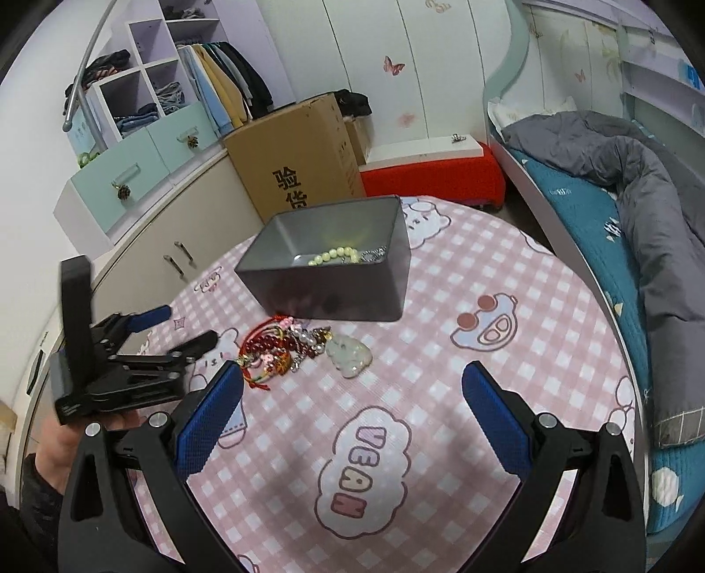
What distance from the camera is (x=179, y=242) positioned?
78.2 centimetres

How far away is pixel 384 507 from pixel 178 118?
1302 millimetres

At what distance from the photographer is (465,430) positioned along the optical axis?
149 millimetres

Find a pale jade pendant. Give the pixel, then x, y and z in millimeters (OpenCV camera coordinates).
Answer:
(349,358), at (-2, 56, 212)

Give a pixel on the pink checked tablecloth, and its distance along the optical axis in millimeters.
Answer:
(441, 353), 194 millimeters

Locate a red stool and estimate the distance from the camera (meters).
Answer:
[432, 176], 1.276 meters

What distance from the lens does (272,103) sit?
1244mm

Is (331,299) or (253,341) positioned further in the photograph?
(253,341)

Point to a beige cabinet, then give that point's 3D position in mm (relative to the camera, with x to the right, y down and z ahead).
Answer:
(146, 260), at (-625, -81, 650)

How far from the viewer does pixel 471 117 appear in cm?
127.0

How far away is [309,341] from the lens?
0.23m

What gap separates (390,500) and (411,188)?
1.42 metres

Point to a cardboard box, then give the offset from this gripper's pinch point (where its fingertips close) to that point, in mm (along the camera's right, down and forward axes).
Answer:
(300,168), offset (-209, -512, 871)

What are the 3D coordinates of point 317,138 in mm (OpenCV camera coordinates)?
(-128, -552, 898)

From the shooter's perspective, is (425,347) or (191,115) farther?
(191,115)

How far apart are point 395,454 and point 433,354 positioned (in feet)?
0.26

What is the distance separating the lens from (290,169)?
1.01 metres

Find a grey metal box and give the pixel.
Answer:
(335, 287)

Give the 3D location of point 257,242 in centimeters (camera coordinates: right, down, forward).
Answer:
(-9.6, -4.5, 26.2)

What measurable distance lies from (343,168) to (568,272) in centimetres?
98.0

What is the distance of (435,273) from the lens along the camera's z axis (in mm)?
250

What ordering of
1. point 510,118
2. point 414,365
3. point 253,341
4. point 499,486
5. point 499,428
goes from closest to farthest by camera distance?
point 499,428, point 499,486, point 414,365, point 253,341, point 510,118

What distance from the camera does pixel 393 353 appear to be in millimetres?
207
